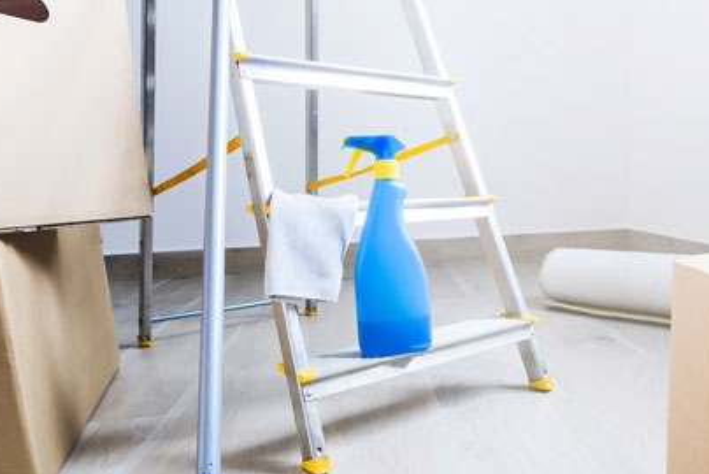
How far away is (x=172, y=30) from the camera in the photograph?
2.03m

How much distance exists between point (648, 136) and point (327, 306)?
120cm

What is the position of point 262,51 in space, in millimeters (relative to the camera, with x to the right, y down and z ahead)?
(-250, -546, 2055)

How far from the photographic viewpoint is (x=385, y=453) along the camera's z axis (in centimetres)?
83

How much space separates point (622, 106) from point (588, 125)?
0.46 ft

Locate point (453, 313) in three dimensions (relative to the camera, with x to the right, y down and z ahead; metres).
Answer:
(0.24, 0.18, 1.49)

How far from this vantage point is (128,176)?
105cm

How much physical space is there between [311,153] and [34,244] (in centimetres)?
70

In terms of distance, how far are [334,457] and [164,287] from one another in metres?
1.29

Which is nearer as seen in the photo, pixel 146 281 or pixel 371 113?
pixel 146 281

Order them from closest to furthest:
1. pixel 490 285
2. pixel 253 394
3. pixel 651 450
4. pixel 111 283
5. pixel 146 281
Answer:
1. pixel 651 450
2. pixel 253 394
3. pixel 146 281
4. pixel 490 285
5. pixel 111 283

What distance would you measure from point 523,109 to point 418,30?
45.2 inches

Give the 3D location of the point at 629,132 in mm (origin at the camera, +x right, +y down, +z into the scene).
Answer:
(978, -373, 2152)

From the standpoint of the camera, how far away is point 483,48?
7.01 feet

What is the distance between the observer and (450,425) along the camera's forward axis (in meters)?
0.89

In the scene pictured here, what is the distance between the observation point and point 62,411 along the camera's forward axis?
0.91m

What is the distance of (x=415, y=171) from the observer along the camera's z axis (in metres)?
2.13

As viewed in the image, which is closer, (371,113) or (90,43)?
(90,43)

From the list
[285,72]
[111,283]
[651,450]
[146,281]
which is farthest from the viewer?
[111,283]

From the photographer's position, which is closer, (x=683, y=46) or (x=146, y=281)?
(x=146, y=281)

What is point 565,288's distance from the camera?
4.77 ft

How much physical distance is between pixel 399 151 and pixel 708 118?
122 centimetres

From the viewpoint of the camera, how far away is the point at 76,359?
3.27 ft
